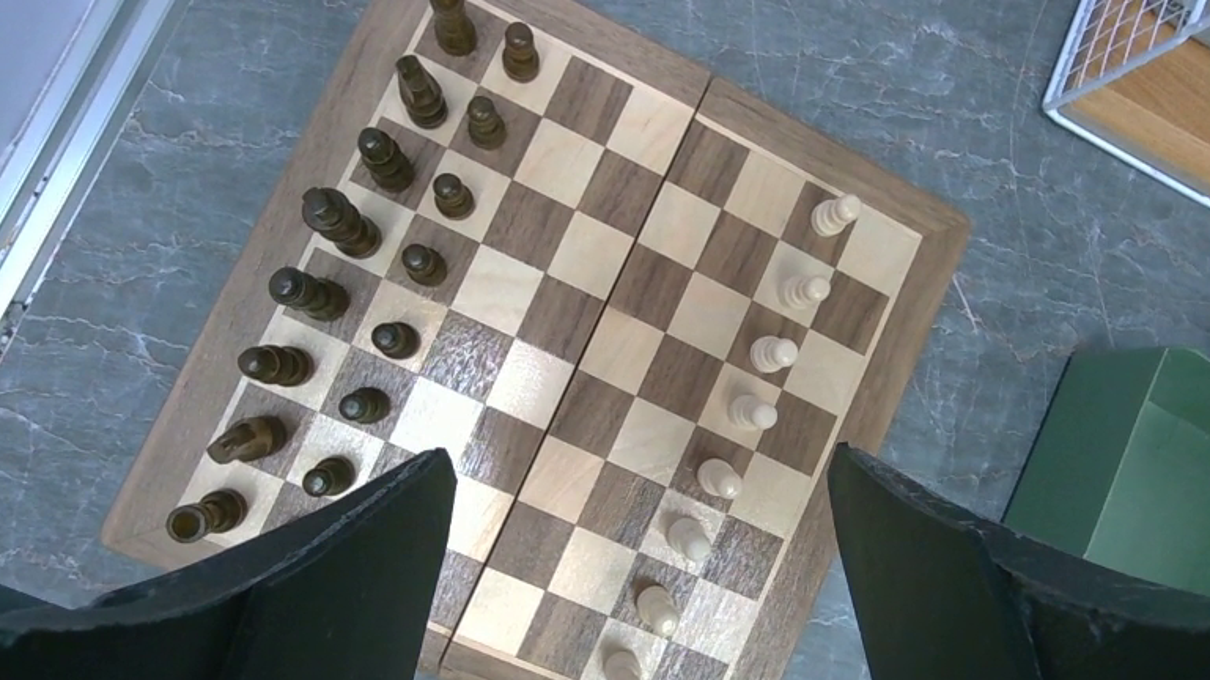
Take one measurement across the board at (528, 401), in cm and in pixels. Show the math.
Physical span ~ 27.6 cm
Edge pixels: (424, 643), (676, 58)
Span in pixels = sqrt((676 - 424)**2 + (643 - 58)**2) = 637 px
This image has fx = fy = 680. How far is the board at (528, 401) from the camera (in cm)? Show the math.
Depth = focal length * physical span / span in pixels = 680 * 27.6 / 637 = 29.5 cm
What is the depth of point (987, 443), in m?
0.35
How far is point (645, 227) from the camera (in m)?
0.30
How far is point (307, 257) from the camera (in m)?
0.28
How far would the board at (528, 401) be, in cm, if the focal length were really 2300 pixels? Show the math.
Depth = focal length * physical span / span in pixels = 2300 * 27.6 / 637 = 99.7 cm
